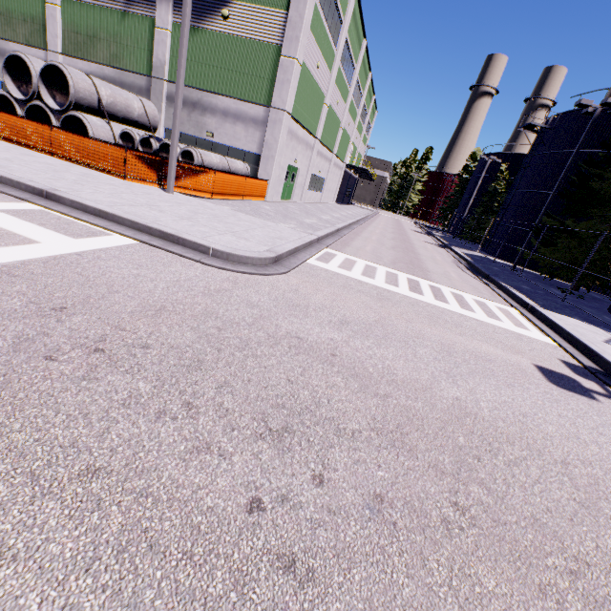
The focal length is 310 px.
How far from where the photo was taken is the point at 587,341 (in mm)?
7320

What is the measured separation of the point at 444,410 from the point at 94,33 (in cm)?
2822

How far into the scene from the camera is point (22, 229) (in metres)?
5.20

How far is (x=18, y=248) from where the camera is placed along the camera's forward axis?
4508mm

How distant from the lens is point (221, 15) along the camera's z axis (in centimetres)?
1677

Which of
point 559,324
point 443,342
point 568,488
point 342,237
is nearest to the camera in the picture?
point 568,488

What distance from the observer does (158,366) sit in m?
2.99

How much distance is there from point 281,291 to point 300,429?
335cm

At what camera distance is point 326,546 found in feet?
6.23

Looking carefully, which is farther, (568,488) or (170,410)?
(568,488)

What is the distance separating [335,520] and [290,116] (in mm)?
20706

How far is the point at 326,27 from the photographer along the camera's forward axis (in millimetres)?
19469

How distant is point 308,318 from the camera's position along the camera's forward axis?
4.97 metres

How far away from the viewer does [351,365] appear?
13.1ft

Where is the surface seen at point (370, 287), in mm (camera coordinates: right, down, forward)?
(1644, -444, 7680)

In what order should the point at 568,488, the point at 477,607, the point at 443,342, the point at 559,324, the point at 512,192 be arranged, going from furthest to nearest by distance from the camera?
1. the point at 512,192
2. the point at 559,324
3. the point at 443,342
4. the point at 568,488
5. the point at 477,607

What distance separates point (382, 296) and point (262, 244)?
3213mm

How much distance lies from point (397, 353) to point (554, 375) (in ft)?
10.7

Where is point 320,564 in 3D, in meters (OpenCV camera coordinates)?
(0.09, 1.53, 1.80)

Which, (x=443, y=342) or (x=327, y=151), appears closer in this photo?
(x=443, y=342)

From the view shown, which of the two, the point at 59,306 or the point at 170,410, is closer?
the point at 170,410

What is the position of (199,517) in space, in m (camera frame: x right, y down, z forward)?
(-0.65, 1.29, 1.86)

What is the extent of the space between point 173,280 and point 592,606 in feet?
18.1
